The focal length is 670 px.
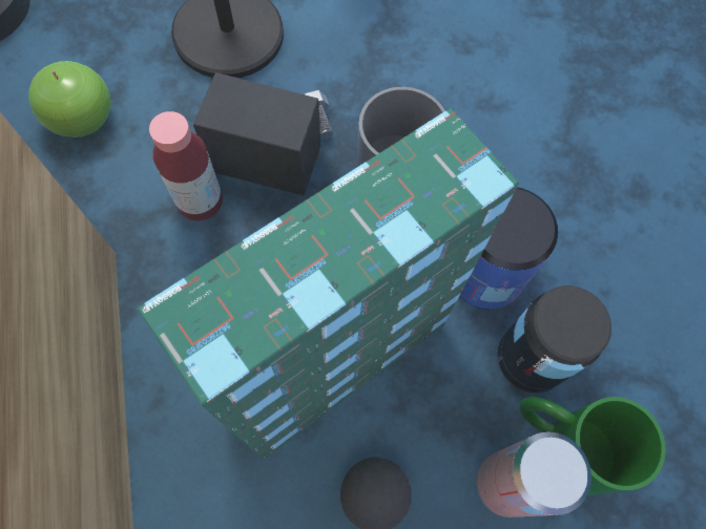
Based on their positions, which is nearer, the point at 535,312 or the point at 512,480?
the point at 512,480

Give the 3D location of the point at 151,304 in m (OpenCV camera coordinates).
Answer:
(-0.096, 0.019, 0.323)

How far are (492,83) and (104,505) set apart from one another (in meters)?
0.541

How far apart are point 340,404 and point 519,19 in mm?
473

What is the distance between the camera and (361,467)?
1.702ft

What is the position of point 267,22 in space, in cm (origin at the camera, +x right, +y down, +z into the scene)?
(-9.1, -25.8, 71.4)

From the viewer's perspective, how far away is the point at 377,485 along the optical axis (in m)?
0.504

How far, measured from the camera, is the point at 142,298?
0.613 metres

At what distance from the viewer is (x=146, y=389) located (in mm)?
583

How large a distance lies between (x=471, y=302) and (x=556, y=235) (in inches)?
4.49

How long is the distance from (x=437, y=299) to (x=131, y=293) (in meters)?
0.295

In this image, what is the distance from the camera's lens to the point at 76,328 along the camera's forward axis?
1.601 ft

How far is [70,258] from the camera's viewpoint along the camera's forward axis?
0.502m

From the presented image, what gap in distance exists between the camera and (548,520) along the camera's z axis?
0.550 meters

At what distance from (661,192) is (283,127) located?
386mm

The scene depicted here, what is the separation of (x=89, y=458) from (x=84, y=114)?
323 millimetres

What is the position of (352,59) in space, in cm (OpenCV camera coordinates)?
(0.0, -22.1, 71.6)

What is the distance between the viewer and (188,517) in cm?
54.6

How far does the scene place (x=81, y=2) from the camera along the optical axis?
0.734m
